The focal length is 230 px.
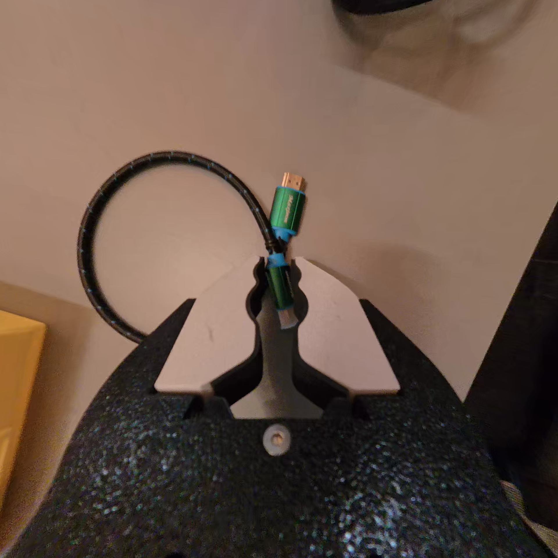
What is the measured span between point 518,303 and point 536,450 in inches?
3.91

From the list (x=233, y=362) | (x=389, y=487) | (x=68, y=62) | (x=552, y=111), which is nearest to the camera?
(x=389, y=487)

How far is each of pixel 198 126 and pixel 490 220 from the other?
20.0 cm

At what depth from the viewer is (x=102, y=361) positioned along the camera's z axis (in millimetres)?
167

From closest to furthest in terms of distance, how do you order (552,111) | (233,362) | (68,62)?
1. (233,362)
2. (552,111)
3. (68,62)

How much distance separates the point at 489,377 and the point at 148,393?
0.727 ft

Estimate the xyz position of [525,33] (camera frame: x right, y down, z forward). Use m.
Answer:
(0.153, -0.152, 0.145)

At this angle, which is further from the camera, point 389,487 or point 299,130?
point 299,130

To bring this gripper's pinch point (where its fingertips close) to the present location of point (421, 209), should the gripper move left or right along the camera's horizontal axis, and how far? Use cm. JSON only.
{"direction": "right", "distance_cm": 9.3}

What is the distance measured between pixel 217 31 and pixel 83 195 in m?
0.146

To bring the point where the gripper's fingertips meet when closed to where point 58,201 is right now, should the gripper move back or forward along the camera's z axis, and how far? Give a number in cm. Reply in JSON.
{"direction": "forward", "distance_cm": 2.5}

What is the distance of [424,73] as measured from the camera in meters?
0.150

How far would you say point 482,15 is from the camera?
147 mm

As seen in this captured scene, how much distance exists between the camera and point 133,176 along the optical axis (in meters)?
0.164

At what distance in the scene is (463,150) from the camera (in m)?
0.149

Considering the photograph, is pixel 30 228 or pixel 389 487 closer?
pixel 389 487

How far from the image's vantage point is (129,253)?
165 millimetres

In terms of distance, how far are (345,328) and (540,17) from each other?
0.235m

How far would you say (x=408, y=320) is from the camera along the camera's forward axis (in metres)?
0.152

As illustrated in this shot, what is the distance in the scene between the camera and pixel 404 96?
0.151 m

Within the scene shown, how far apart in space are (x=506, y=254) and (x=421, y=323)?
0.220ft

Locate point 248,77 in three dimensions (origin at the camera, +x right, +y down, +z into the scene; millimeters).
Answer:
(-20, -136, 158)

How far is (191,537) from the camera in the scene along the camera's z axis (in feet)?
0.123

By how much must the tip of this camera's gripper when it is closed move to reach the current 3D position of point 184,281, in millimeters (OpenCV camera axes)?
(-65, 12, 19)

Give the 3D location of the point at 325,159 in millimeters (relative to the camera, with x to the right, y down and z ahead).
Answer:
(31, -79, 155)

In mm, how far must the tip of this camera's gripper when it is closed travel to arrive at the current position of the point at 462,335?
127
